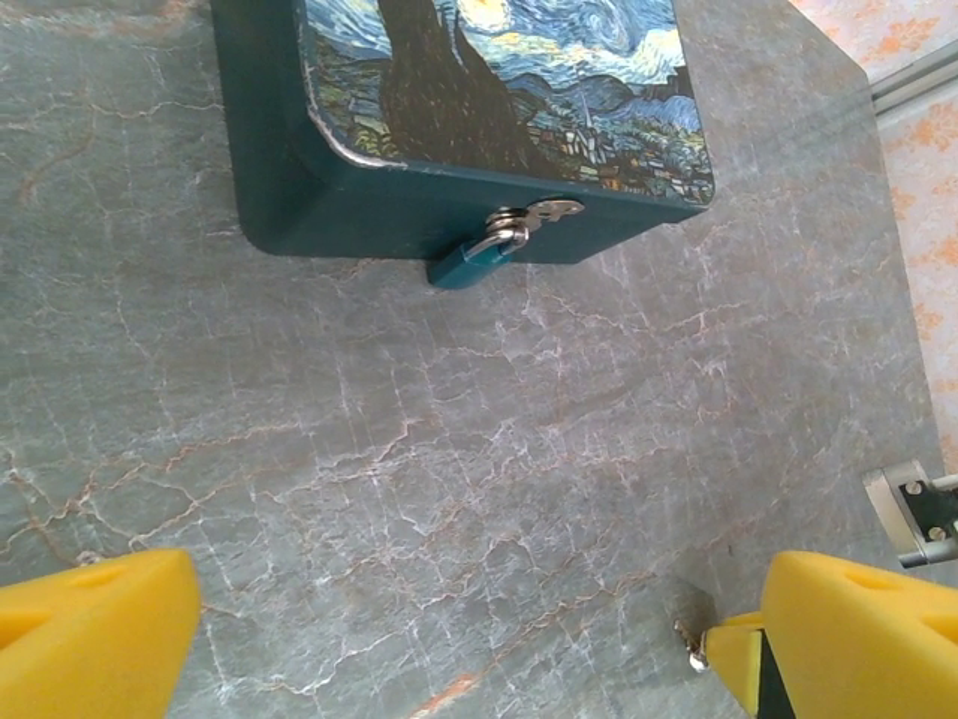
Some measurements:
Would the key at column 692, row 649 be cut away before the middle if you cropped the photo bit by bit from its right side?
yes
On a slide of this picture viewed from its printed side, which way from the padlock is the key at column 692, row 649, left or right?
right
